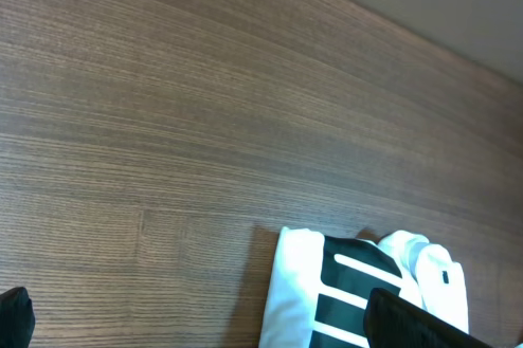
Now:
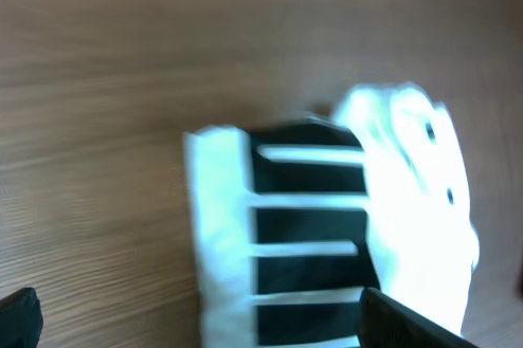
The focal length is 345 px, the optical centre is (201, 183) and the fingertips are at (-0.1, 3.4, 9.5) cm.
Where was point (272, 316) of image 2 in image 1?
out of view
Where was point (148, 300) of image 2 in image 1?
[219, 339]
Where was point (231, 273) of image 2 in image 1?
[293, 337]
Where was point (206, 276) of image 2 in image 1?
[271, 334]
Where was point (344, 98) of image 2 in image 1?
[389, 236]
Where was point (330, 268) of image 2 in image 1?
out of view
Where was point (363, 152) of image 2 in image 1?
[400, 276]
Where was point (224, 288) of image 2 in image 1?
[286, 347]
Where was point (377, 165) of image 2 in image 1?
[408, 291]
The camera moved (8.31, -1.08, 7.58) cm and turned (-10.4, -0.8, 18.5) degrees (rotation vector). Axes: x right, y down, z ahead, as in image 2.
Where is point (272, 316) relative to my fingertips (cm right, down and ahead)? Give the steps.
In image 1: out of view, so can't triangulate
Depth by eye: about 19.7 cm
Right of the camera = (x - centre x) * depth / focal length = (272 - 201) * 19.7 / 345 = 4.1 cm
Down from the camera = (y - centre y) * depth / focal length = (316 - 183) * 19.7 / 345 = 7.6 cm
From the fingertips = (right, down, depth) - fingertips = (4.1, 7.6, 19.7) - (-0.1, 3.4, 9.5) = (4.2, 4.2, 10.2) cm
Is that point where the fingertips would close? no
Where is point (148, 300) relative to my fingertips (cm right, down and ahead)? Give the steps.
In image 1: (219, 339)
Lens distortion: small
With the camera's turn undone = (219, 339) rotated by (10.4, 0.8, -18.5) degrees = (259, 256)
Parallax in x = 259 - 148 = 111 px
Pixels from centre = 259 - 201 = 58 px
Depth = (focal length * move right - pixels from centre * move ahead) / parallax = (345 * 8.31 - 58 * 7.58) / 111 = (2866.95 - 439.64) / 111 = 2427.31 / 111 = 21.9 cm
Right of the camera = (x - centre x) * depth / focal length = (148 - 201) * 21.9 / 345 = -3.4 cm
Down from the camera = (y - centre y) * depth / focal length = (300 - 183) * 21.9 / 345 = 7.4 cm
From the fingertips = (right, down, depth) - fingertips = (-3.4, 7.4, 21.9) - (-0.1, 3.4, 9.5) = (-3.3, 4.0, 12.4) cm
Is that point where the fingertips would close? no
